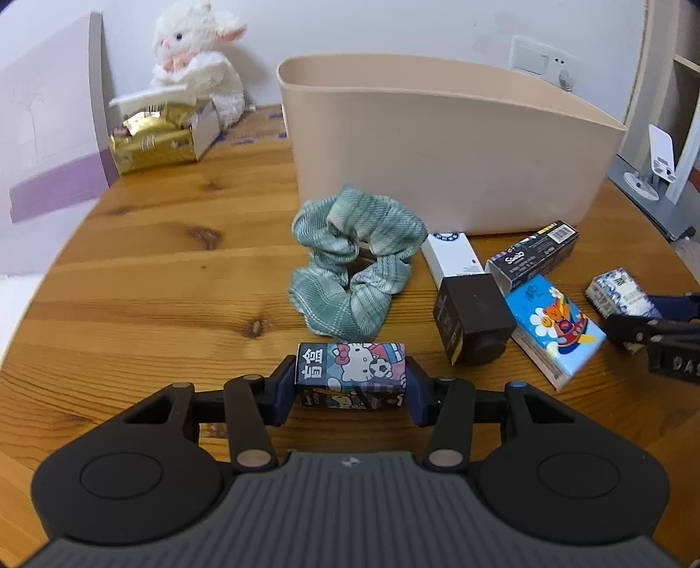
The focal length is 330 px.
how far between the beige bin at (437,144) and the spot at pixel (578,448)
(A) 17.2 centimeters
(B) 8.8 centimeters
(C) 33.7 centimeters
A
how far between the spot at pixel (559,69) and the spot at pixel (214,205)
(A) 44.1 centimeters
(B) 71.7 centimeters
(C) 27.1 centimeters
B
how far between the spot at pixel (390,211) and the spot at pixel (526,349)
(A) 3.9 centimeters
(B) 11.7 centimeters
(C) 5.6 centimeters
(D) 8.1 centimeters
B
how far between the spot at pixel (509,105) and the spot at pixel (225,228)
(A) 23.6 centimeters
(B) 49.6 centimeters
A
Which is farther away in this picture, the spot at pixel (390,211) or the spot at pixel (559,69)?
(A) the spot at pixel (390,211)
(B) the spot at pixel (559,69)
B
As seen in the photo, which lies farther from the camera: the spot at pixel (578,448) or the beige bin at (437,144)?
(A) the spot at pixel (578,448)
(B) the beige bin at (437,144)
B
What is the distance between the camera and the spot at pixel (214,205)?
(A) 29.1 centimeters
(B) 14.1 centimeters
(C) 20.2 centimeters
A
